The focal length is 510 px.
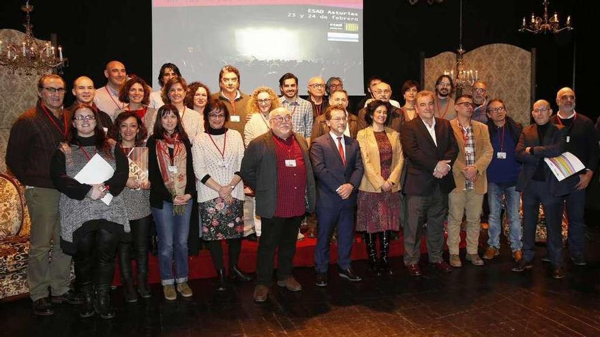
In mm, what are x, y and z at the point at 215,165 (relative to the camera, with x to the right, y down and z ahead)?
(-682, -22, 4152)

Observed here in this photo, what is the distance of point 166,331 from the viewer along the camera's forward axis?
3.51 metres

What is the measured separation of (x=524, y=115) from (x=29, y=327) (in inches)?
334

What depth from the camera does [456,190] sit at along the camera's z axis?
4.86 m

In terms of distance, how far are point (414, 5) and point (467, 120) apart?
4441 millimetres

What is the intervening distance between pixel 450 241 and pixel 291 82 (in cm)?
225

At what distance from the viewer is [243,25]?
7.32m

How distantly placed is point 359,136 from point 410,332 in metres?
1.85

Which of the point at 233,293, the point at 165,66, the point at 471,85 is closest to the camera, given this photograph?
the point at 233,293

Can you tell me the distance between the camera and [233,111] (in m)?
5.16

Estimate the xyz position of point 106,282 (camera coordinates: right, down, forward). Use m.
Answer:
(-1.42, 0.84, 3.76)

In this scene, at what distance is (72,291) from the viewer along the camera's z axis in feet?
13.6

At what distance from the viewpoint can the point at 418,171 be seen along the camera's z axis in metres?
4.65

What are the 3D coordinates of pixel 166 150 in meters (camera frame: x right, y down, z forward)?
(-1.04, -0.14, 3.97)

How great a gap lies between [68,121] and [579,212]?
15.1 feet

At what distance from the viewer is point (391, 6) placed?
852cm

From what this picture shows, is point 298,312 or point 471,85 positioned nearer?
point 298,312

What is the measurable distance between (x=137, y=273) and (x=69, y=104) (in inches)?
151

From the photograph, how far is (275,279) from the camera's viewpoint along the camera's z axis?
15.3 ft

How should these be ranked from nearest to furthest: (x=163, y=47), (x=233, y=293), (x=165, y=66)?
(x=233, y=293), (x=165, y=66), (x=163, y=47)

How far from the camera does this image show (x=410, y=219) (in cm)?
471

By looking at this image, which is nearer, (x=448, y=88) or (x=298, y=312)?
(x=298, y=312)
